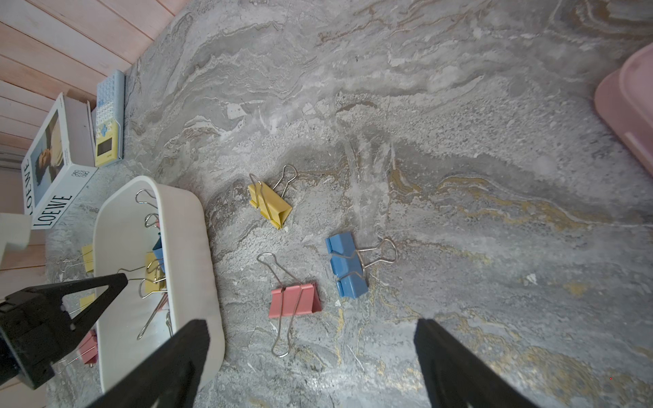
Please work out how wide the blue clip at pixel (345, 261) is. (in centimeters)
2.7 cm
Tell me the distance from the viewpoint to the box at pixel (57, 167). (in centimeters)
47.1 cm
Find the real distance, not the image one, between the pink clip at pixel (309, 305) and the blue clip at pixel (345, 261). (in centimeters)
5.6 cm
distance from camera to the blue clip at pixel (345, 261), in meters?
0.195 m
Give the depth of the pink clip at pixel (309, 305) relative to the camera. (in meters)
0.214 m
